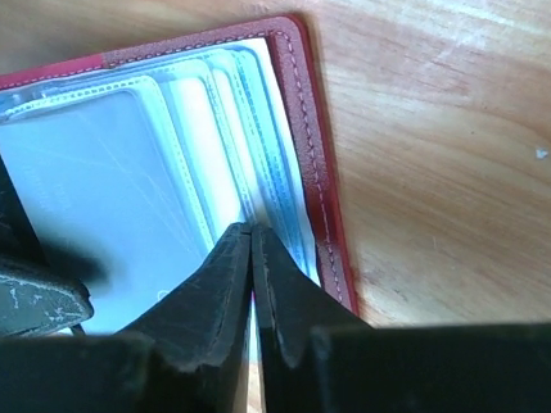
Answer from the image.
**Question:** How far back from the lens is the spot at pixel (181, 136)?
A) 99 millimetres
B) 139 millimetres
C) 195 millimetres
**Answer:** B

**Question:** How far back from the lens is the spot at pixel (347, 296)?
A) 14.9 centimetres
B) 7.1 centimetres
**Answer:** A

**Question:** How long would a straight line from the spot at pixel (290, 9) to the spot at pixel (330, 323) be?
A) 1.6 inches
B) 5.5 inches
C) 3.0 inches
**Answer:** C

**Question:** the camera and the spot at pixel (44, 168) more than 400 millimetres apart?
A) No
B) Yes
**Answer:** A

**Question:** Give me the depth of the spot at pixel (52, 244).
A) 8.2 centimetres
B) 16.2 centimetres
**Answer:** B

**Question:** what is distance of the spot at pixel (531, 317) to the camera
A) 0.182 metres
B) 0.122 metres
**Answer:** B

